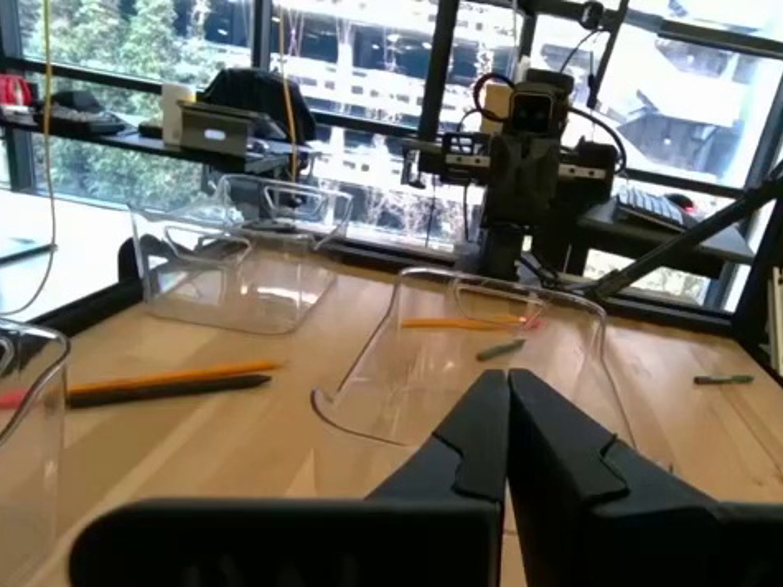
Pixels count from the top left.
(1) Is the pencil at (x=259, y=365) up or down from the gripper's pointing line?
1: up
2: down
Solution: 2
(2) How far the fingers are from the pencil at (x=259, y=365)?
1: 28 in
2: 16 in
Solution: 2
